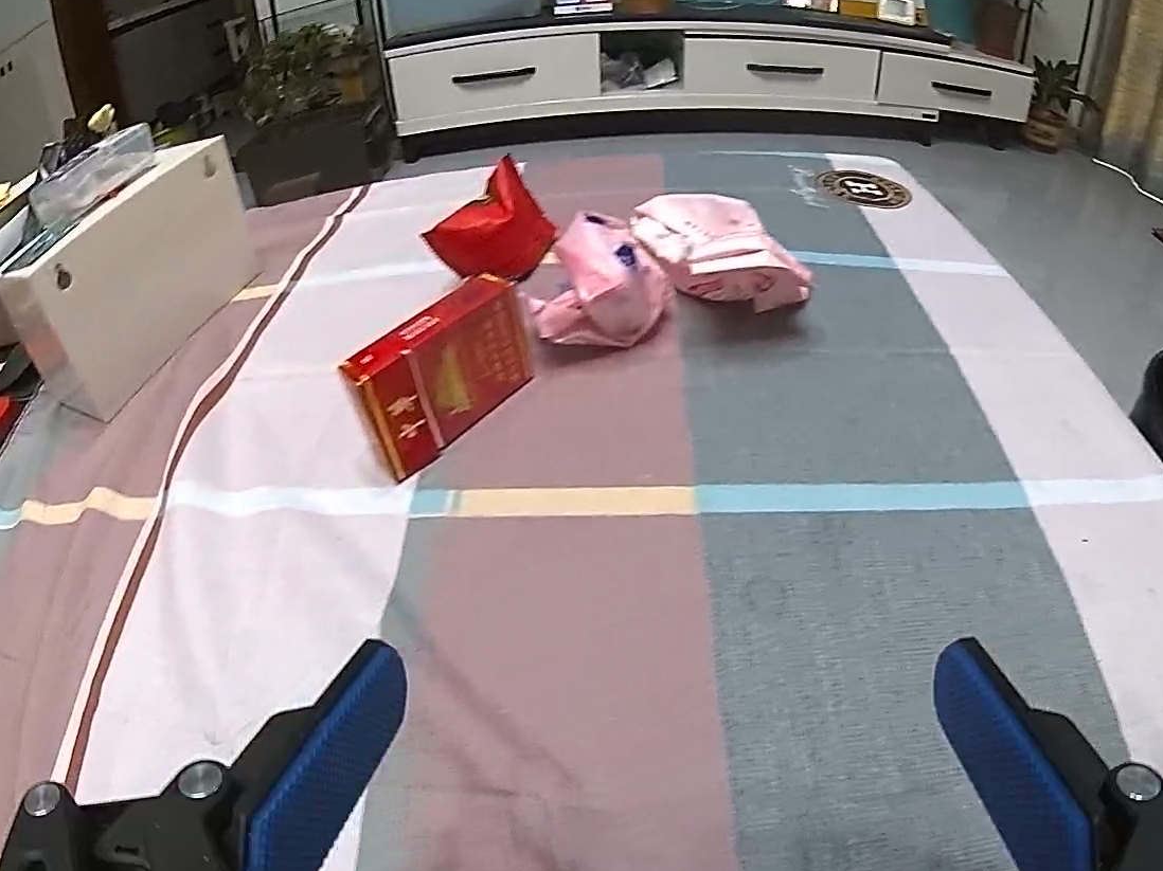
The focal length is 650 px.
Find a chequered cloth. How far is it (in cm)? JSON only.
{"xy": [587, 609], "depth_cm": 23.4}
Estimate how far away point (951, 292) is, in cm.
39.1
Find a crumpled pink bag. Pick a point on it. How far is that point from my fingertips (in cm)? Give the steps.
Where the fingertips would meet: pixel (665, 633), depth: about 13.1 cm
Crumpled pink bag: pixel (600, 290), depth: about 30.3 cm
Ahead = object depth - fingertip depth = 30.3 - 13.1 = 17.2 cm
Right of the fingertips: about -3.2 cm
Down from the fingertips: about -11.8 cm
Straight-line distance = sqrt(ahead^2 + right^2 + down^2) = sqrt(17.2^2 + (-3.2)^2 + (-11.8)^2) = 21.1 cm
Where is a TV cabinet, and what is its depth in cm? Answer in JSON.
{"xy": [704, 74], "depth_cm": 162.9}
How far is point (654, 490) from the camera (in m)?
0.27
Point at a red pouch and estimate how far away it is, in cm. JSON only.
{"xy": [488, 221], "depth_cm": 36.1}
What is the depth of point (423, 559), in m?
0.25
